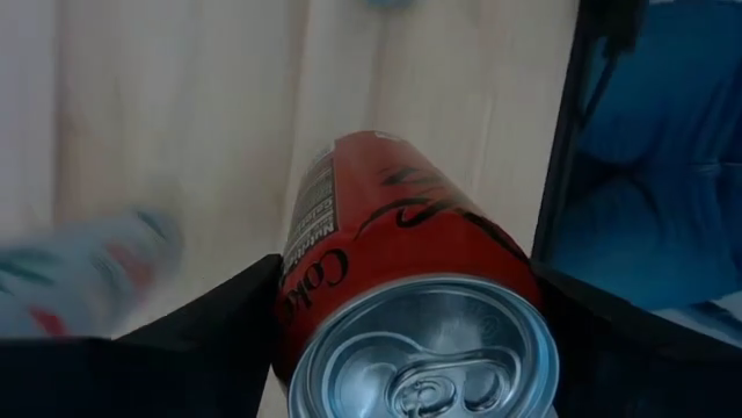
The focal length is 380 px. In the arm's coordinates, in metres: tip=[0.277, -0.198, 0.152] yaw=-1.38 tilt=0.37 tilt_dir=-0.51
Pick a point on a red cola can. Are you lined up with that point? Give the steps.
Red cola can: pixel (405, 267)
Spot straight below the gripper: (408, 278)
Offset right in the image ≈ -0.013 m
Offset up in the image ≈ 0.012 m
Image right, in the arm's axes = (cos(yaw), sin(yaw)) = (cos(-1.38), sin(-1.38)) = (0.190, -0.982)
Image up, in the arm's axes = (-sin(yaw), cos(yaw)) = (0.982, 0.190)
Move = offset right × image right + offset up × image up = -0.013 × (0.190, -0.982) + 0.012 × (0.982, 0.190) = (0.009, 0.015) m
Target = tip + move = (0.277, -0.198) + (0.009, 0.015) = (0.286, -0.183) m
Distance to move = √(0.009² + 0.015²) = 0.017 m
Lined up (within 0.02 m)? 0.017 < 0.02, so yes
